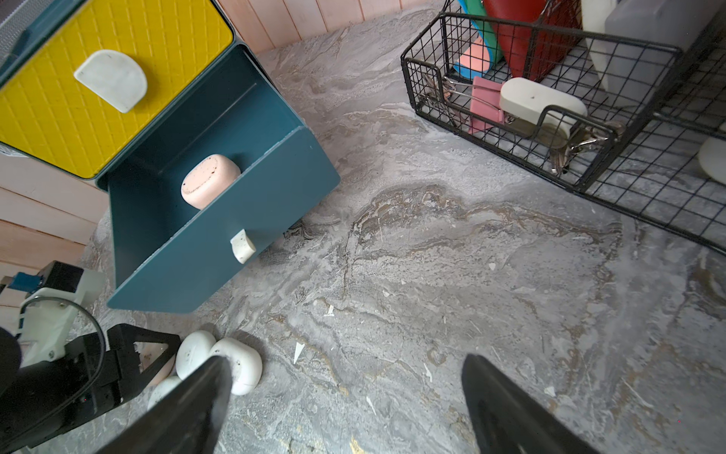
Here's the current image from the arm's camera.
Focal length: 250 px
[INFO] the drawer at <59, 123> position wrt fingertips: left by 0.23 m / up by 0.06 m / forward by 0.14 m
